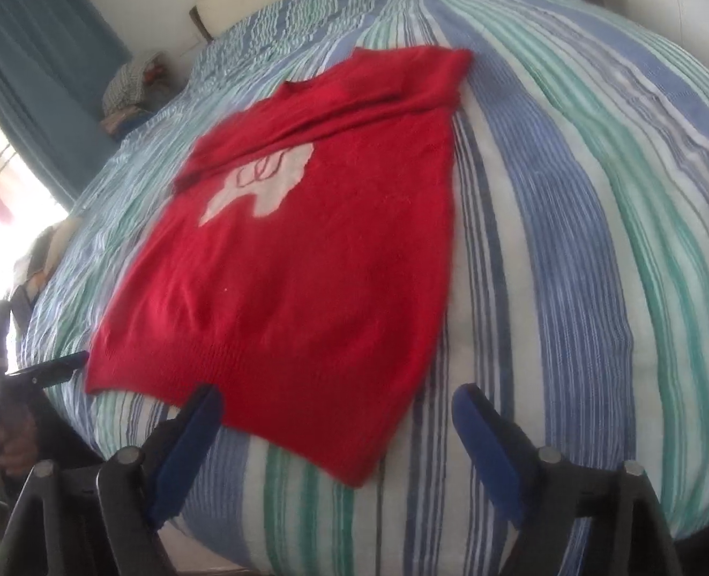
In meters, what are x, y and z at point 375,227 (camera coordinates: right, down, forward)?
(0.013, -0.036, 0.192)

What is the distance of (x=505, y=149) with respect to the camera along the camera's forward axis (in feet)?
0.646

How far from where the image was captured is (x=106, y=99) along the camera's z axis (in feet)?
4.917

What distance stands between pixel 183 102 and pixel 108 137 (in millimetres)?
985

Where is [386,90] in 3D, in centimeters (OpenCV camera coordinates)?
(3.4, -19.3, 28.1)

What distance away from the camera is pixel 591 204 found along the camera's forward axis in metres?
0.147

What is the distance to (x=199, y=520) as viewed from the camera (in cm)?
14.1

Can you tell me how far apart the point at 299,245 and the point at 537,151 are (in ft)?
0.565

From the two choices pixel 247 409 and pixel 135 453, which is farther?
pixel 247 409

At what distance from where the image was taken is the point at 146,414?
0.187m

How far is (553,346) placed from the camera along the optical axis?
0.402 feet

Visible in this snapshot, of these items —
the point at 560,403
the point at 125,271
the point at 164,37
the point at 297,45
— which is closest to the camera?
the point at 560,403

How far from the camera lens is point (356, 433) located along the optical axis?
13.6cm

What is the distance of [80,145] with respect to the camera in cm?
135.4

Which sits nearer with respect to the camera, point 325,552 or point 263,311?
point 325,552

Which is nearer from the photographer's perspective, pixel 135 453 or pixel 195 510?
pixel 135 453

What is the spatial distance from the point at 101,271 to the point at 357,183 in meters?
0.393

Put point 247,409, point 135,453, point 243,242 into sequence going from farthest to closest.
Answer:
point 243,242
point 247,409
point 135,453

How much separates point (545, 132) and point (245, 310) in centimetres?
24.3

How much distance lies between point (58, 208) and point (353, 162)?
223.2cm

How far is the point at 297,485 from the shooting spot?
13.6 centimetres

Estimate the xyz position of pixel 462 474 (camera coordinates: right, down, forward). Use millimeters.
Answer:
(44, 74, 112)

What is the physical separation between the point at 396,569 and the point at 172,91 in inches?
104.78
